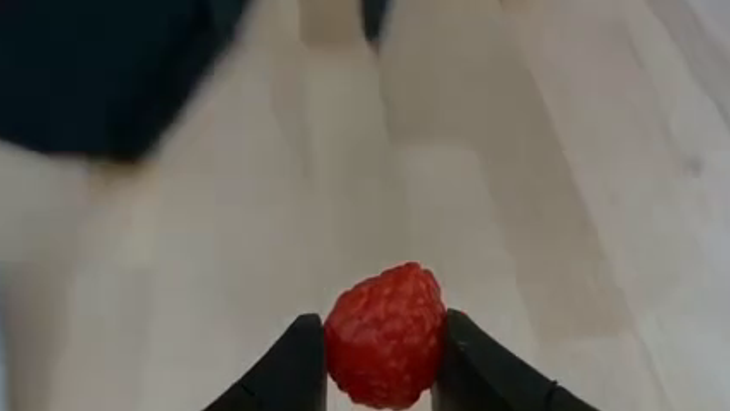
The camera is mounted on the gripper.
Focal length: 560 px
[INFO] width (the red fruit) (centimetres): 2.0
[INFO] lens-to-red fruit distance (centimetres): 9.4
